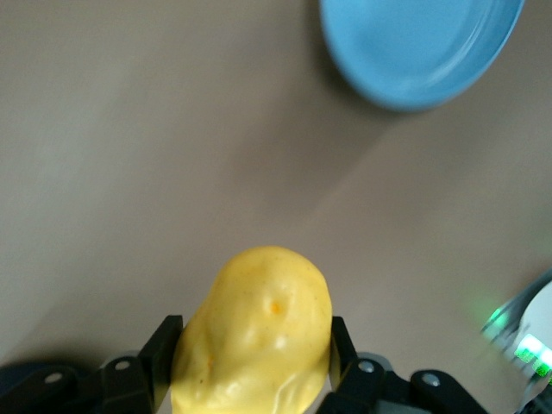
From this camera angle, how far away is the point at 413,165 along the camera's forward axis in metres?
0.39

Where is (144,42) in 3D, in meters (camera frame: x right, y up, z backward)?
(-0.117, 0.146, -0.291)

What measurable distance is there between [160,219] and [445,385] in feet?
1.02

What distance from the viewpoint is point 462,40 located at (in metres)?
0.34

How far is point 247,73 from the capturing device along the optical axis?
0.32 metres

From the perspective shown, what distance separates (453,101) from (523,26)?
0.10m

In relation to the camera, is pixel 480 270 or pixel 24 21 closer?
pixel 24 21

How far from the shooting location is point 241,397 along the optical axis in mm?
124

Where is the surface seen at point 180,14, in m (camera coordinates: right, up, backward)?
(-0.085, 0.169, -0.288)

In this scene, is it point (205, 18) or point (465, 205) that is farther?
point (465, 205)

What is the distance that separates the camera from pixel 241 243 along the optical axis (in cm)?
38.3

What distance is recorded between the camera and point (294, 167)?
14.19 inches

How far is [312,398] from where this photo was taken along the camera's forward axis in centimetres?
14.1

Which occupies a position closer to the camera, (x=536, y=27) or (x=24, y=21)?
(x=24, y=21)

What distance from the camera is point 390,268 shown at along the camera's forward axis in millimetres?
439

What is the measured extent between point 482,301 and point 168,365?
0.51 meters

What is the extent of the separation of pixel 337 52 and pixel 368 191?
157mm
